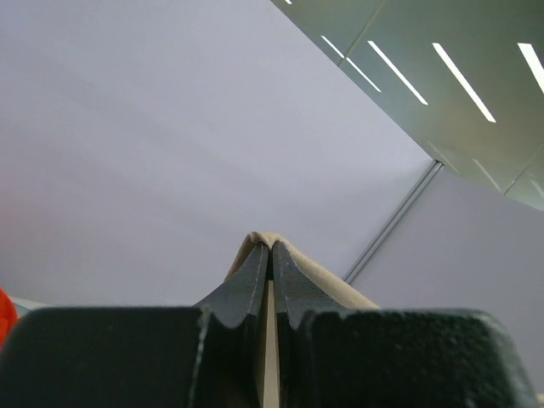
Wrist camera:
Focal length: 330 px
Query: Can you tell how far pixel (327, 252) is from the camera in cm?
Result: Approximately 115.5 centimeters.
Query: For this image, determine the depth of pixel (433, 201). Give it in cm.
Result: The depth is 115.5 centimeters.
Query: Give me the depth of pixel (386, 268). Give it in cm.
Result: I'd say 118.3 centimeters.
Query: Give the depth of pixel (383, 163) relative to the camera. Give it in cm.
Result: It's about 107.3 centimeters away.
Query: between pixel (82, 106) and pixel (174, 370) which is further from camera
Result: Pixel (82, 106) is further.
Query: Compute the norm of the vector from pixel (386, 268) to pixel (383, 163). Give it in cm.
Result: I get 37.6 centimeters.
Query: depth from camera for pixel (529, 50)
Give it in cm.
Result: 147.7 centimeters from the camera.
Query: What distance is there between pixel (174, 370) and pixel (327, 252) in cm?
Result: I'd say 115.0 centimeters.
